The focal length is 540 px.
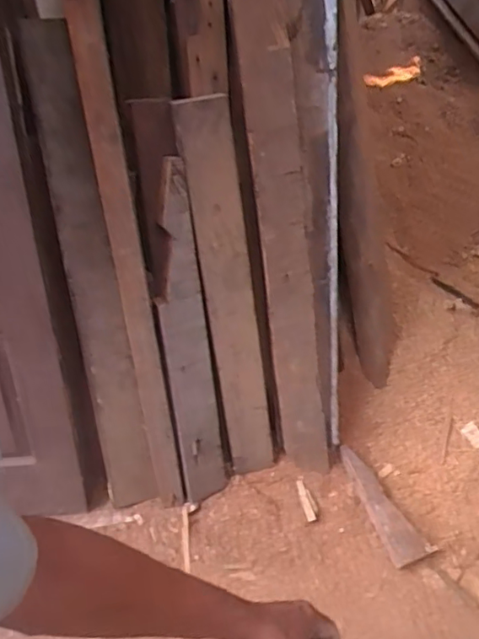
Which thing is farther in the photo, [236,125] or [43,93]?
[236,125]

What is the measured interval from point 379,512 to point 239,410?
17.00 inches

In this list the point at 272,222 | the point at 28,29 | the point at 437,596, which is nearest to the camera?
the point at 28,29

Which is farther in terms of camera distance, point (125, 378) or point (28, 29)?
point (125, 378)

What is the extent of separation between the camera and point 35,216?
1040mm

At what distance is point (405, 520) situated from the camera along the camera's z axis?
1.33 metres

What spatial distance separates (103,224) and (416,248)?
1.07 m

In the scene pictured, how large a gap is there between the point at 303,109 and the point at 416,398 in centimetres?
84.3

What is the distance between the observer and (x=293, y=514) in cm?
136.3

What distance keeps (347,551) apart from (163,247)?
0.85 m

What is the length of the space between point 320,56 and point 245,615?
0.94 m

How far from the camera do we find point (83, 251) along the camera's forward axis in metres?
1.08

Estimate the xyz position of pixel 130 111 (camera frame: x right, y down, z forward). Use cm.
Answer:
(-21.8, -41.5, 108.3)

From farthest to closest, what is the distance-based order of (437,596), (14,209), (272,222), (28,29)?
1. (437,596)
2. (272,222)
3. (14,209)
4. (28,29)

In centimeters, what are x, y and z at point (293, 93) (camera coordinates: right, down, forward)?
(10.3, -42.8, 103.0)

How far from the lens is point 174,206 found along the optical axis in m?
1.08

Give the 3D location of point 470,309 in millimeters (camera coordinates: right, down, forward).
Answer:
(685, -29, 1616)

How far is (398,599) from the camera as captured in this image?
1270 millimetres

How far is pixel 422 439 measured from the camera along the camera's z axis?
1.48 metres

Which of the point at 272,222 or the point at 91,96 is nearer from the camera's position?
the point at 91,96

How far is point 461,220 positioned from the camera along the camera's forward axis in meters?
1.72

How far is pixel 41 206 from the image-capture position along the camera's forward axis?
1.03m

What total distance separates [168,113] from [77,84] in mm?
170
